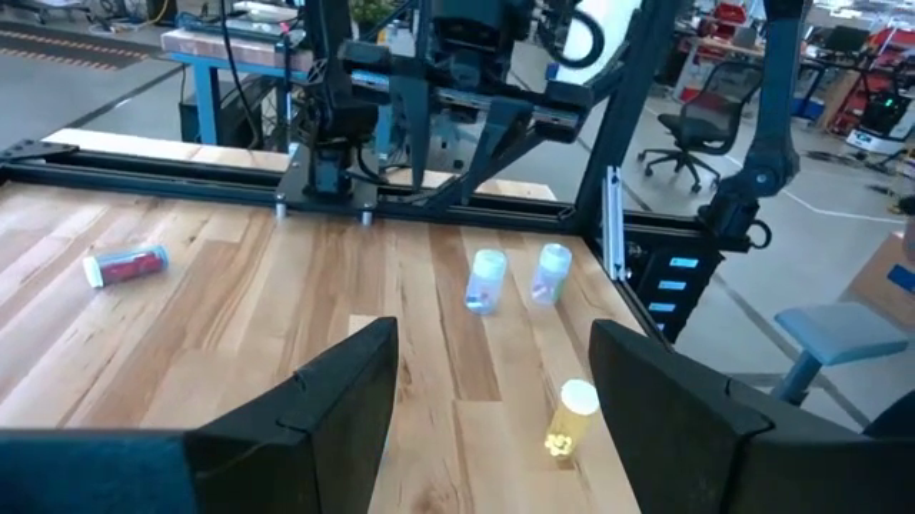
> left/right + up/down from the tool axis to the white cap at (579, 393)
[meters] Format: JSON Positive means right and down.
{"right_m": 0.07, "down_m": 0.15}
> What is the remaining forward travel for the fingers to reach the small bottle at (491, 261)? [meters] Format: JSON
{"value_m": 0.34}
